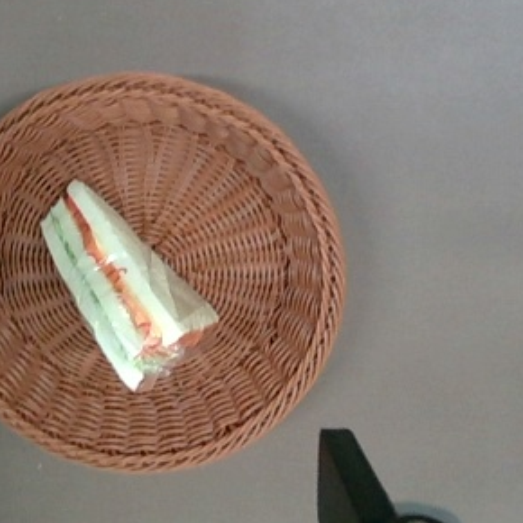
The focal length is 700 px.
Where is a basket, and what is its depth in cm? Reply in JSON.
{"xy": [249, 168], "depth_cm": 51.4}
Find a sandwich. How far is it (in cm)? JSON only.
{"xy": [125, 285], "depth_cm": 44.6}
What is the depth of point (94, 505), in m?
0.579
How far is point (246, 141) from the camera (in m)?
0.489
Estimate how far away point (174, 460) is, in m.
0.513
